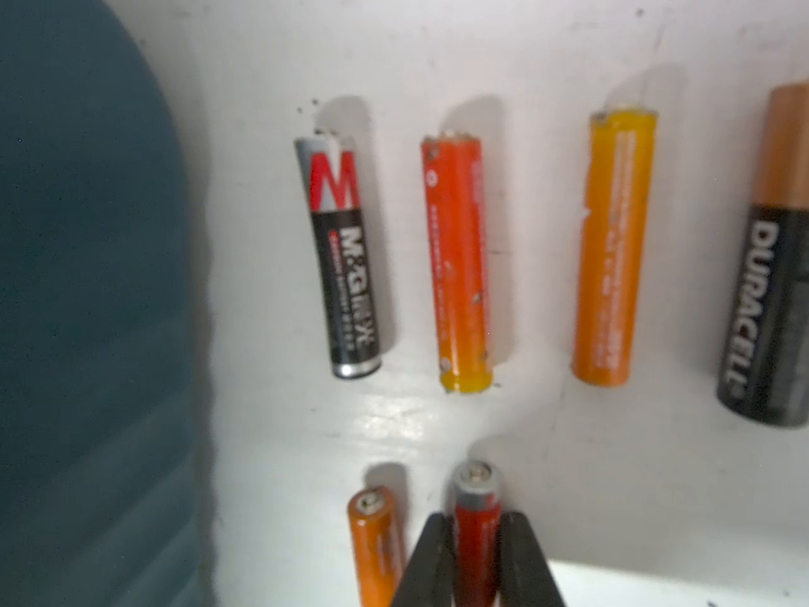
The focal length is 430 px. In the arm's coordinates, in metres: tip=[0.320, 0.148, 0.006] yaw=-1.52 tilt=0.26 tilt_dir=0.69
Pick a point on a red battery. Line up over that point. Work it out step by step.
Red battery: at (475, 568)
Where the gripper would land: (465, 539)
Offset right in the picture ~ 0.003 m
Offset up in the picture ~ 0.001 m
Picture right, in the arm's axes = (cos(yaw), sin(yaw)) = (cos(-1.52), sin(-1.52)) = (0.051, -0.999)
Picture up, in the arm's axes = (-sin(yaw), cos(yaw)) = (0.999, 0.051)
Move = offset right * picture right + offset up * picture up = 0.003 * (0.051, -0.999) + 0.001 * (0.999, 0.051) = (0.001, -0.003) m
Target = tip + move = (0.320, 0.148) + (0.001, -0.003) = (0.321, 0.145) m
Distance to move = sqrt(0.001**2 + (-0.003)**2) = 0.003 m
Lined up before the move (within 0.02 m)? 0.003 < 0.02, so yes
